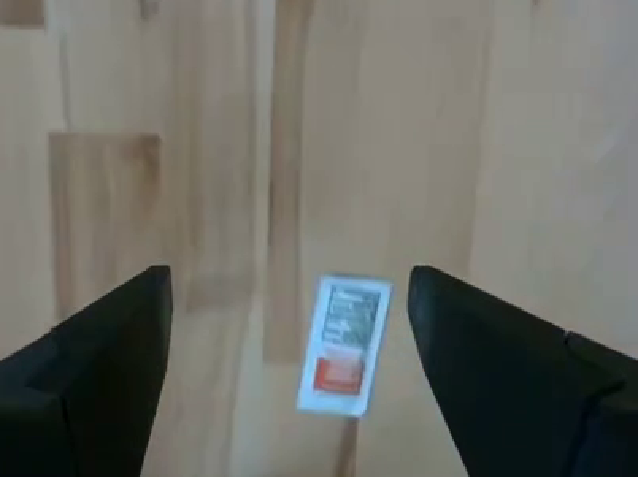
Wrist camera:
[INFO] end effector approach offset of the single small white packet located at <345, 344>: 9.4 cm.
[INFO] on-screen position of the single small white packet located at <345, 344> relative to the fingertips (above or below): Below.
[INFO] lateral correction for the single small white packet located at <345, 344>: Right.
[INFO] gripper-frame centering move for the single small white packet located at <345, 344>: Right 3.1 cm, down 7.9 cm.
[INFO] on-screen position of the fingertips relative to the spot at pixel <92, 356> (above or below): Above.
